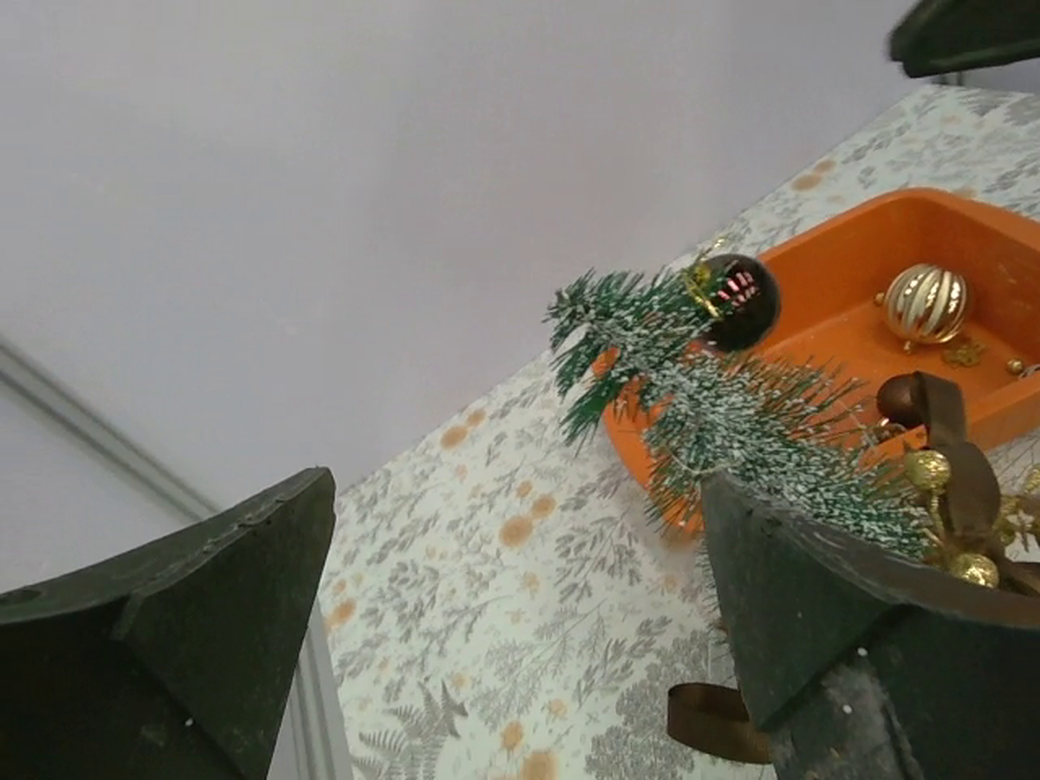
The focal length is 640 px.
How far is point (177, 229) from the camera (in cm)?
63.0
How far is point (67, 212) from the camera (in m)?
0.587
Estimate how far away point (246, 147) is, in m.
0.619
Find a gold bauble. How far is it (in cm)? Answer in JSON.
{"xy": [923, 303], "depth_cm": 57.4}
